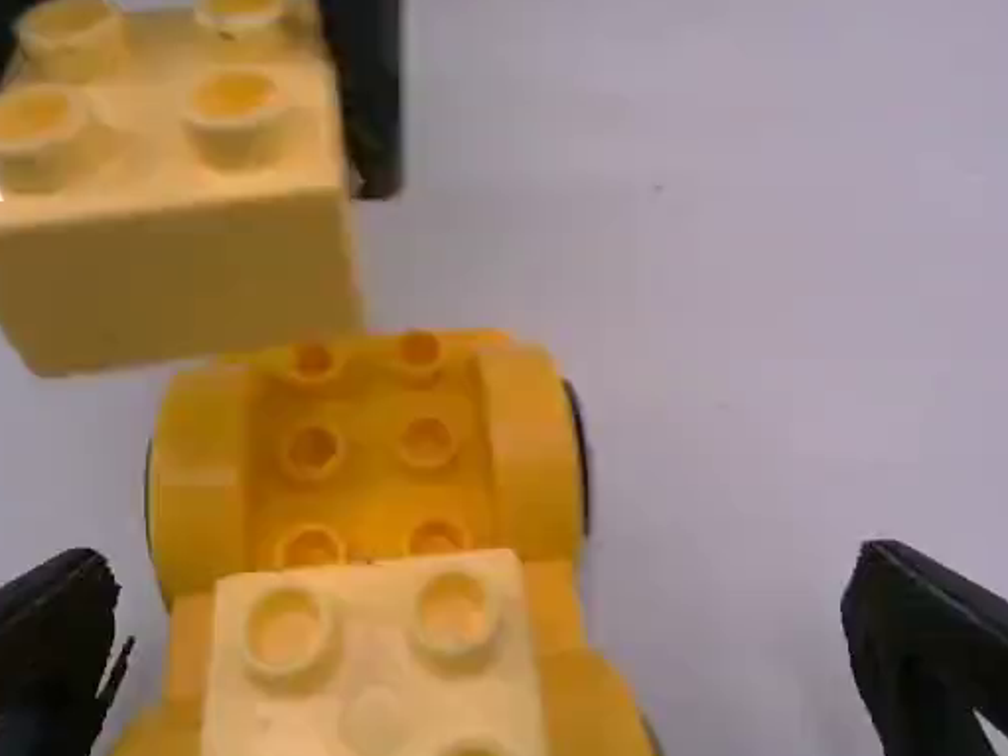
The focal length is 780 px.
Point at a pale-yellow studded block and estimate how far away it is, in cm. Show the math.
Position in the image: (395, 662)
Edge pixels: (212, 660), (535, 660)
Size in the image = 535 - 212 = 323 px
Actual size ≈ 3.2 cm
Depth = focal length × actual size / size in the image = 780 × 3.2 / 323 = 7.7 cm
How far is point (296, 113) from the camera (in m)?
0.068
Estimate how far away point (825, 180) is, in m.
0.199
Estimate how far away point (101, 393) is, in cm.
14.4
